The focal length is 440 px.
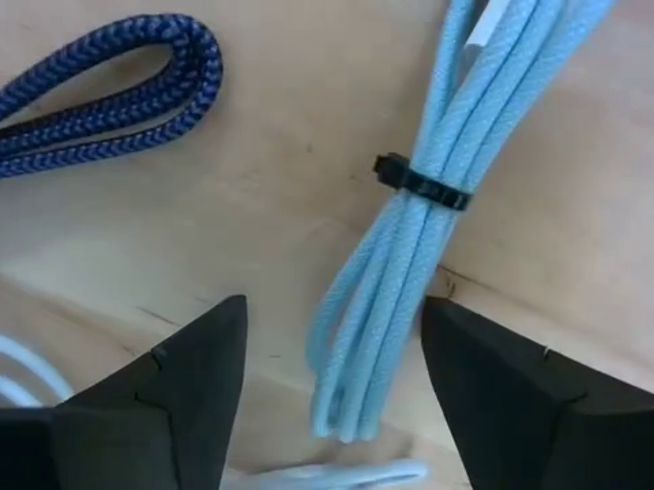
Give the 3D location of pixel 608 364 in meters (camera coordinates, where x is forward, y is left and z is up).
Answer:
(0.105, -0.064, -0.027)

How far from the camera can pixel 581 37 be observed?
0.263 ft

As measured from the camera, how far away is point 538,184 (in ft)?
0.305

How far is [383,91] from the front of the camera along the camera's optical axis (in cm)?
8.7

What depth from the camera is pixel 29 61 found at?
0.086 metres

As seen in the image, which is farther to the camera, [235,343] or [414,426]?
[414,426]

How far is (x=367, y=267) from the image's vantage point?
95 millimetres

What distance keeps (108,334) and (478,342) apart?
0.082m

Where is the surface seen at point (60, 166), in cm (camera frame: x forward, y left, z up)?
(8.9, 5.5, 1.6)

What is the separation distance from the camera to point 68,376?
10.7cm

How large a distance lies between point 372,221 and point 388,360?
3.1cm

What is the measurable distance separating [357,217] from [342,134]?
0.058ft

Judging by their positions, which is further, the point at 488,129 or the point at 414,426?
the point at 414,426

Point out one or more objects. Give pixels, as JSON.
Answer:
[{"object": "pale blue cord", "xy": [427, 204]}]

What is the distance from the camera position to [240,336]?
0.092 metres

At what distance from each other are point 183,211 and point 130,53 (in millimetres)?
33

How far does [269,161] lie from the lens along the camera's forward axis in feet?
0.302
